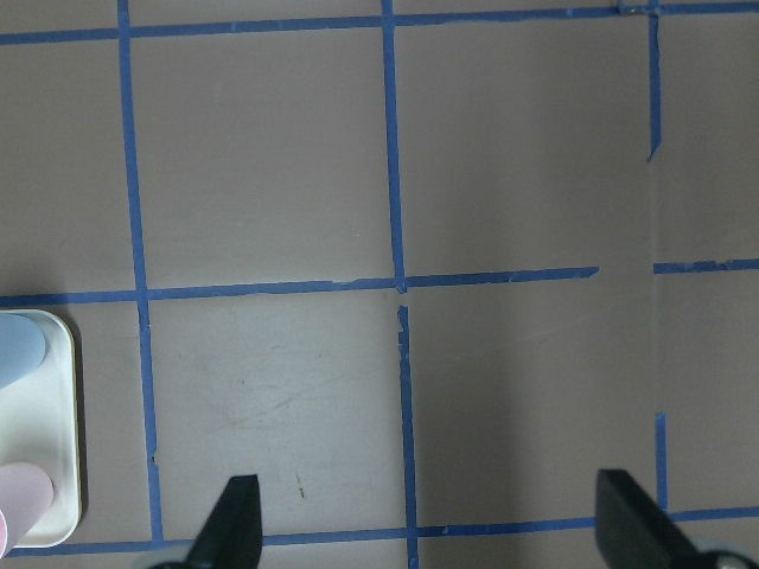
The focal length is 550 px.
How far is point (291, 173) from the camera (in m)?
0.507
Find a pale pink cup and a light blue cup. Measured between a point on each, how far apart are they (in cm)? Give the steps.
Pale pink cup: at (25, 483), depth ≈ 47.7 cm
Light blue cup: at (21, 338), depth ≈ 46.8 cm
Offset in the image plane ≈ 12.7 cm
Depth offset = 47.7 − 46.8 = 0.9 cm
Distance = √(offset in the image plane² + depth offset²) = √(12.7² + 0.9²) = 12.7 cm
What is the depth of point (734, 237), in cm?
51.6
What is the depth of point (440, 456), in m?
0.521
